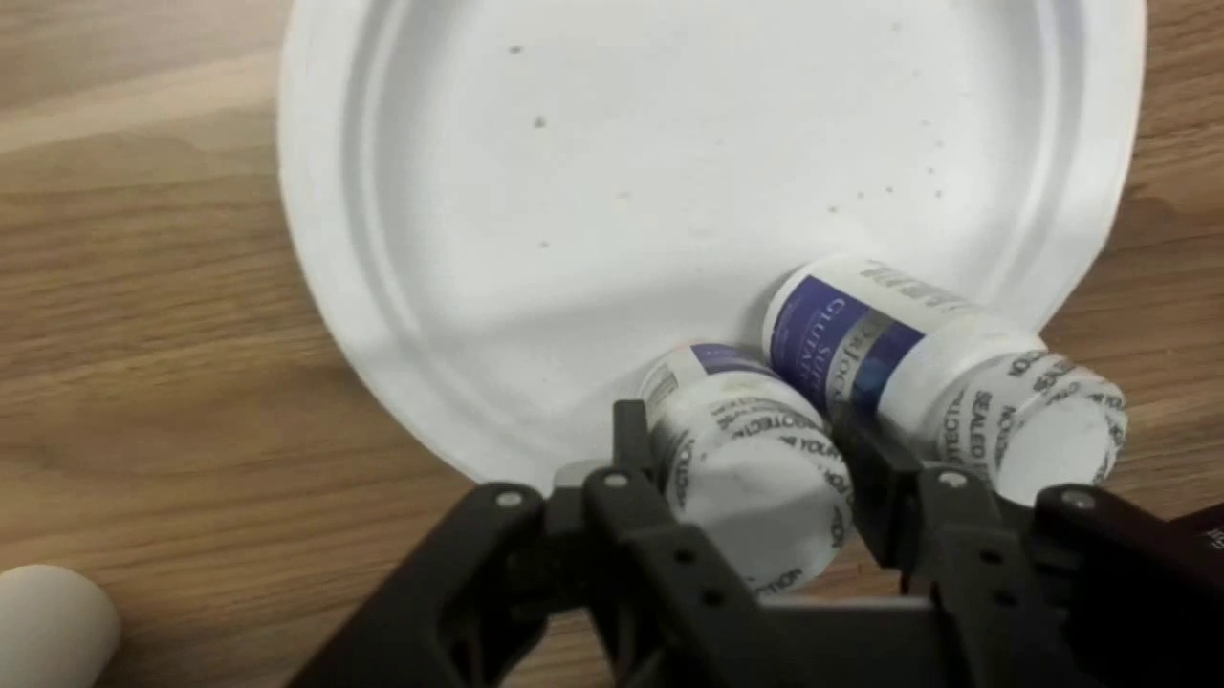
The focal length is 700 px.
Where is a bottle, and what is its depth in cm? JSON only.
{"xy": [890, 350], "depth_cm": 16.5}
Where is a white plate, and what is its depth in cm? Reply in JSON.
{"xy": [576, 163], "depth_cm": 20.8}
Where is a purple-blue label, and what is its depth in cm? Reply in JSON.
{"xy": [839, 345], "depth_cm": 18.1}
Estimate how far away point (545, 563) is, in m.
0.115
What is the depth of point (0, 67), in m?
0.192
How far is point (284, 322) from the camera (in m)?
0.216
